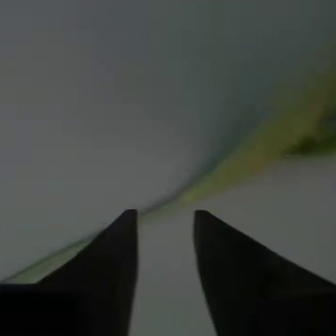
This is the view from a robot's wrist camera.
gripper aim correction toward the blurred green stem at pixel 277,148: Right 56 millimetres and up 14 millimetres.
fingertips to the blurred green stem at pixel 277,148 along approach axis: 44 millimetres.
